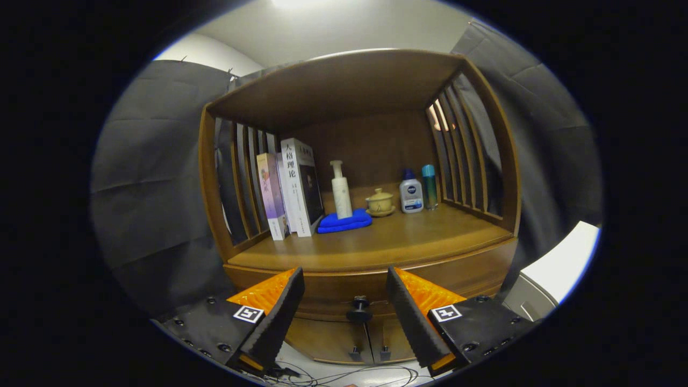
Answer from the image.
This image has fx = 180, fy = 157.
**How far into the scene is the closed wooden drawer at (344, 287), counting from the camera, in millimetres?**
I'd say 225 millimeters.

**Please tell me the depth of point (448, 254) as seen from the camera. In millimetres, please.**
Maybe 213 millimeters.

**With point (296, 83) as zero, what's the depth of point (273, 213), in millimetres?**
The gap is 130 millimeters.

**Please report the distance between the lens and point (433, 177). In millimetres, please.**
Somewhere near 448 millimeters.

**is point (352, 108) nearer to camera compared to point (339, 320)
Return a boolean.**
False

